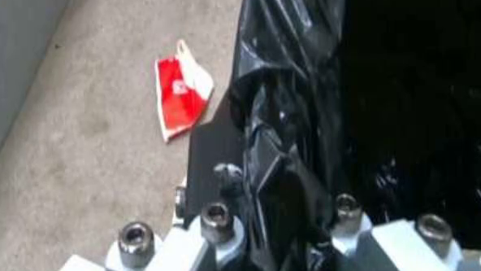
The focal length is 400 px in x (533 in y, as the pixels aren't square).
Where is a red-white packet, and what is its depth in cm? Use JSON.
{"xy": [184, 82], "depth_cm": 69.3}
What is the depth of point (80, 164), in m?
0.654
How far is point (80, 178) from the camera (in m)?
0.636
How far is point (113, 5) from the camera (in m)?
0.932
